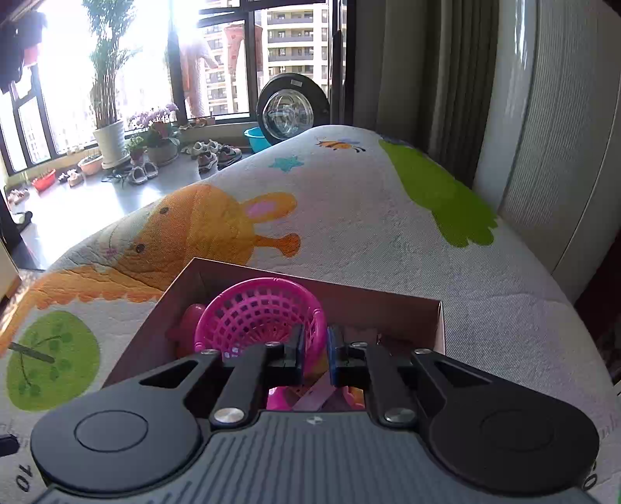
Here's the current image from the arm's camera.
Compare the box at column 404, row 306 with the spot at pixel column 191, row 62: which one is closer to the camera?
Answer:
the box at column 404, row 306
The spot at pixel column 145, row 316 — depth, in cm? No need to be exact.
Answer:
26cm
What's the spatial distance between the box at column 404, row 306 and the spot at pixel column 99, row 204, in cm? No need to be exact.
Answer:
213cm
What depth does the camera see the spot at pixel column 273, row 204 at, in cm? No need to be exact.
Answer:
35cm
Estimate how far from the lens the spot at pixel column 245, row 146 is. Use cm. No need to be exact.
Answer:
207cm
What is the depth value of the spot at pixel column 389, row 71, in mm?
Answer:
508mm
